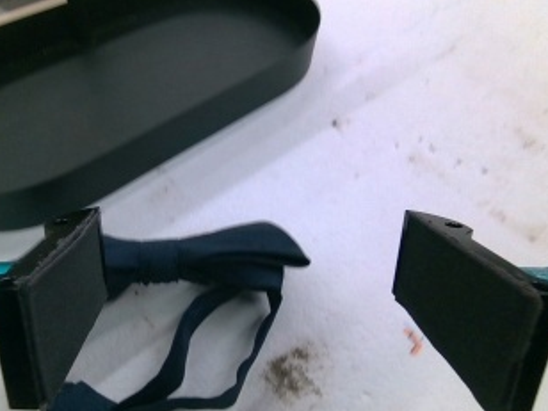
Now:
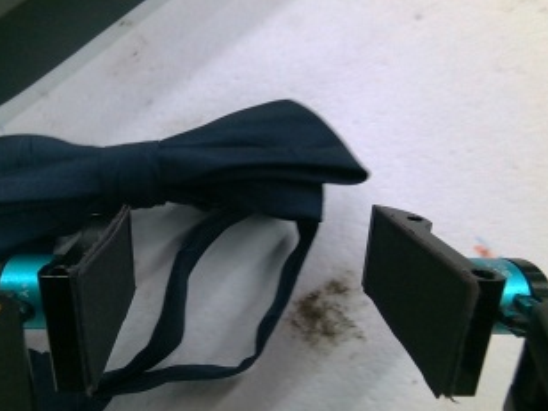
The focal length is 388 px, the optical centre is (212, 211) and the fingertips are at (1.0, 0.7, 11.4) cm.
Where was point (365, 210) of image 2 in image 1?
[321, 299]
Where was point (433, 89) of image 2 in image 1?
[368, 221]
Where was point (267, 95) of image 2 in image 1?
[253, 218]
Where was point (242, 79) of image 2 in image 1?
[237, 208]
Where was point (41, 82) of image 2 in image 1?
[101, 203]
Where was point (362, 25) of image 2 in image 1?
[319, 179]
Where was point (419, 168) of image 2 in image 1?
[359, 272]
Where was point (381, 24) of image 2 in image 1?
[332, 178]
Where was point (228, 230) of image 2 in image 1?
[221, 307]
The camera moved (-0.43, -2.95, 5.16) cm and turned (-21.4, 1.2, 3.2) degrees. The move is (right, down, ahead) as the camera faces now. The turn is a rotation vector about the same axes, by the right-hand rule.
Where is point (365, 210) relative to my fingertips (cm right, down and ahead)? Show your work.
Match in image 1: (321, 299)
Lens distortion: small
Corrected for the turn = (321, 299) rotated by (21.4, -1.2, -3.2) degrees = (312, 146)
Disparity in y = 146 - 210 = -64 px
Pixels from centre = 146 - 211 = -65 px
Depth = (focal length * move down - pixels from centre * move ahead) / disparity = (388 * (-2.95) - (-65) * 5.16) / (-64) = (-1144.6 - (-335.4)) / (-64) = -809.2 / (-64) = 12.6 cm
Right of the camera = (x - centre x) * depth / focal length = (365 - 212) * 12.6 / 388 = 5.0 cm
Down from the camera = (y - centre y) * depth / focal length = (210 - 211) * 12.6 / 388 = 0.0 cm
From the fingertips = (right, down, depth) - fingertips = (5.0, 0.0, 12.6) - (1.0, 0.7, 11.4) = (4.0, -0.7, 1.2) cm
Is that point where the fingertips would close? maybe
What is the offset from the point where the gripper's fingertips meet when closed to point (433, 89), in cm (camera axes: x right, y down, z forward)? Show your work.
Match in image 1: (368, 221)
Lens distortion: small
Corrected for the turn = (368, 221) rotated by (21.4, -1.2, -3.2) degrees = (365, 62)
Disparity in x = 365 - 433 = -68 px
Pixels from centre = 365 - 212 = 153 px
Depth = (focal length * move right - pixels from centre * move ahead) / disparity = (388 * (-0.43) - 153 * 5.16) / (-68) = (-166.84 - 789.48) / (-68) = -956.32 / (-68) = 14.1 cm
Right of the camera = (x - centre x) * depth / focal length = (433 - 212) * 14.1 / 388 = 8.0 cm
Down from the camera = (y - centre y) * depth / focal length = (89 - 211) * 14.1 / 388 = -4.4 cm
From the fingertips = (right, down, depth) - fingertips = (8.0, -4.4, 14.1) - (1.0, 0.7, 11.4) = (7.0, -5.1, 2.7) cm
Is that point where the fingertips would close? no
